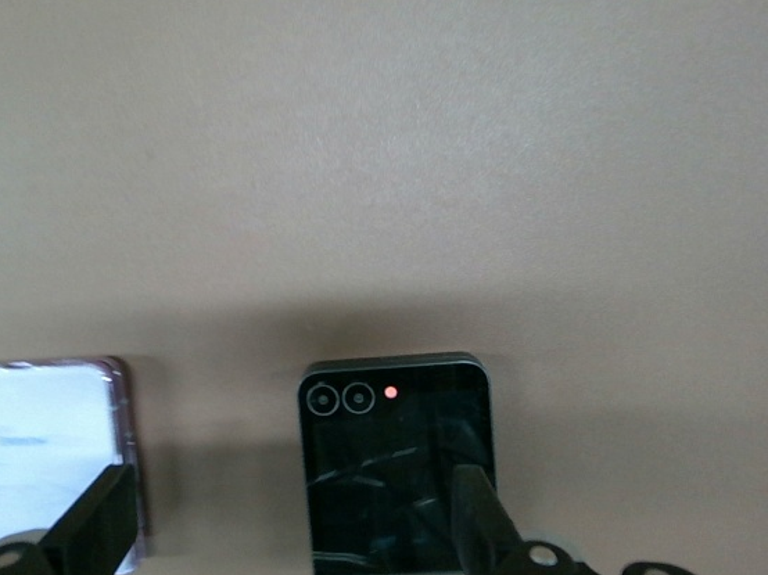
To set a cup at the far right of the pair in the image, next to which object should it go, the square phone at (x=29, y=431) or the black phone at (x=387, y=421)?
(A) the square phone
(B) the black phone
B
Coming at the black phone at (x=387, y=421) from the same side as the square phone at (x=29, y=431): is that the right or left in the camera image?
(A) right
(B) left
B
